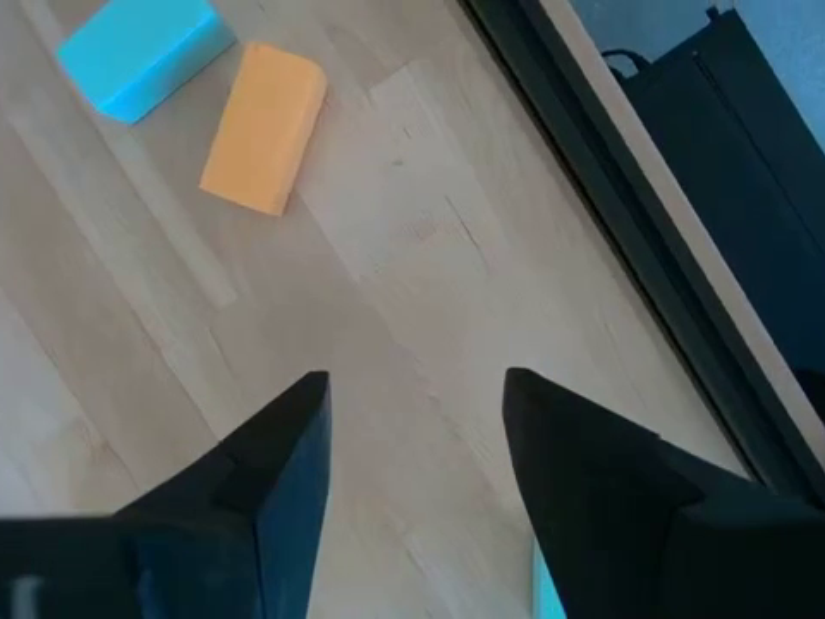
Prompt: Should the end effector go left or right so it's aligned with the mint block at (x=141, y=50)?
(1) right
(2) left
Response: (2)

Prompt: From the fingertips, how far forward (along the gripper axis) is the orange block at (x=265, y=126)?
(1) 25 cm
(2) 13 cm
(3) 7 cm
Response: (2)

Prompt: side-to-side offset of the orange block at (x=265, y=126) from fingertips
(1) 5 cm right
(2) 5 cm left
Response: (2)

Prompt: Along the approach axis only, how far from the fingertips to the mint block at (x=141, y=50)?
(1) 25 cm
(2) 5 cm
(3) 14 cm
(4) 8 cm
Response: (3)

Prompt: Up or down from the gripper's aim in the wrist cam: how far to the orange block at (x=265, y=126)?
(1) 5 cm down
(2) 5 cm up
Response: (2)

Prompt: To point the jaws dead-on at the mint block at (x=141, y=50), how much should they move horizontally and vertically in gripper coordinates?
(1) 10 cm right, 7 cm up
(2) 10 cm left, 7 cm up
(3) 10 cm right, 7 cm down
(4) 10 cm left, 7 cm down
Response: (2)

